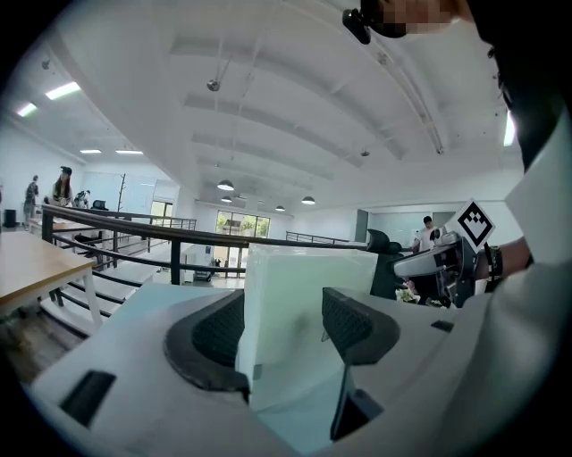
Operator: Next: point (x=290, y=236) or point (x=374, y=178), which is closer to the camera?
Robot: point (x=374, y=178)
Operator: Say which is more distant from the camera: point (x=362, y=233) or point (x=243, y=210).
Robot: point (x=243, y=210)
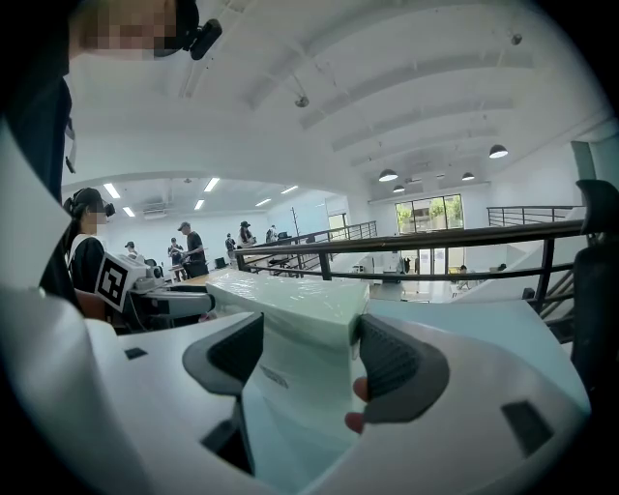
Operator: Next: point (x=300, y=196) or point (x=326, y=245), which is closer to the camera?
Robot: point (x=326, y=245)
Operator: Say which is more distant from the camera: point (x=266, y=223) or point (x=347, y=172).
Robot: point (x=266, y=223)
